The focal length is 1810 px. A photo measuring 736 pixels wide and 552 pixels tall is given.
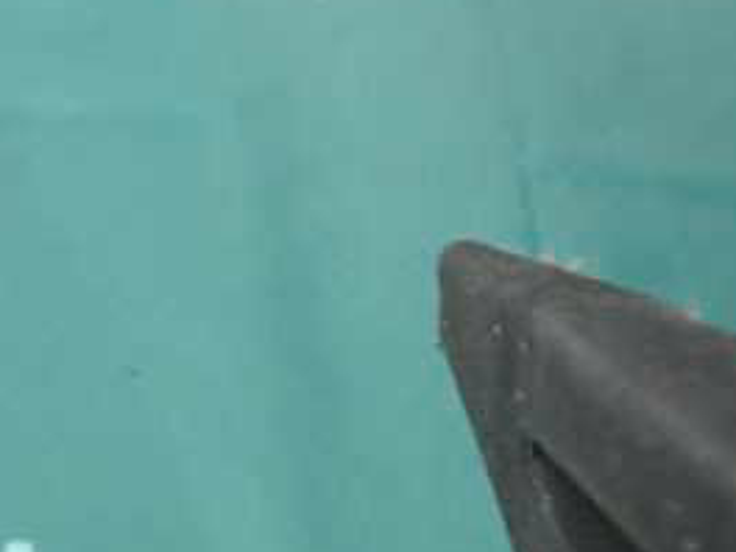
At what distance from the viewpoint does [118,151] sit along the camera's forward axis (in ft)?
1.786

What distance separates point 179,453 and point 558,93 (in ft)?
0.671

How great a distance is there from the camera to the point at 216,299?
507 millimetres

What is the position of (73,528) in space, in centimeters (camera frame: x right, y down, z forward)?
(-7.2, 6.2, 44.3)

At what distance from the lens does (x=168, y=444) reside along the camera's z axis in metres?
0.467

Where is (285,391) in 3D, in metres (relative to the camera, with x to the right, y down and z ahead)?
(-0.022, 0.031, 0.489)

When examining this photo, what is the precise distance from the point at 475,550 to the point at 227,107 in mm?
176

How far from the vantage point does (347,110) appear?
578mm

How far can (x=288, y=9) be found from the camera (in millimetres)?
610

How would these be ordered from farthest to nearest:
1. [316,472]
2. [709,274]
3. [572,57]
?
[572,57] → [709,274] → [316,472]

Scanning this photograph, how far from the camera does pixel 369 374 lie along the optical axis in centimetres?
49.9

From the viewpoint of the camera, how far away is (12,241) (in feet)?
1.668

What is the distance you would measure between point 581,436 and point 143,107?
0.450 meters

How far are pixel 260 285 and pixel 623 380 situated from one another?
1.317ft

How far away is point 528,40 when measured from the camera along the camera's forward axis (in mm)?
620

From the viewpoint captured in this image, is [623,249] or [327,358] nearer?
[327,358]

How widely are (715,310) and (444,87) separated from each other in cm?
11.6

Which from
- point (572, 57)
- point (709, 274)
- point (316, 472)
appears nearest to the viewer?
point (316, 472)

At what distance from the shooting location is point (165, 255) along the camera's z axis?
51.7 centimetres

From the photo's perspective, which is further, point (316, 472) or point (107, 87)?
point (107, 87)

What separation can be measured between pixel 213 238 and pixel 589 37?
17.2 cm

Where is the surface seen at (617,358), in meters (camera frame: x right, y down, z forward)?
(0.016, 0.005, 0.119)

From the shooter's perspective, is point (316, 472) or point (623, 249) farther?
point (623, 249)
